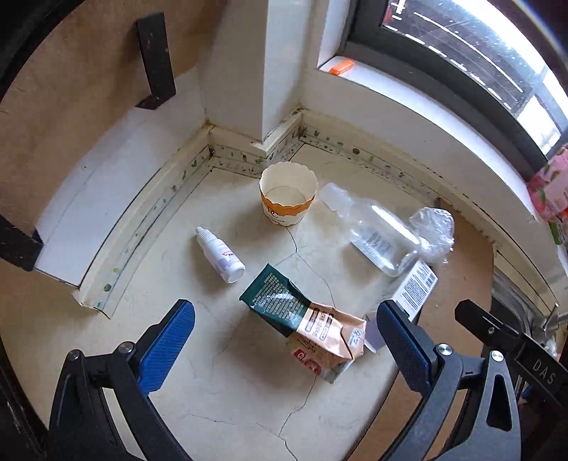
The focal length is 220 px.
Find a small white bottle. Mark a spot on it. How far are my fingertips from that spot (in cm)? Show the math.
Where the fingertips would meet: pixel (281, 296), depth ≈ 13.1 cm
Small white bottle: pixel (219, 255), depth ≈ 20.2 cm
Ahead = object depth - fingertip depth = 20.2 - 13.1 = 7.1 cm
Right of the fingertips ≈ -5.9 cm
Down from the fingertips ≈ -2.0 cm
Straight-line distance = √(ahead² + right² + down²) = √(7.1² + (-5.9)² + (-2.0)²) = 9.4 cm
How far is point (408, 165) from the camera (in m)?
0.237
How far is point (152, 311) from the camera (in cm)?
18.3
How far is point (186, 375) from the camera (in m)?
0.163
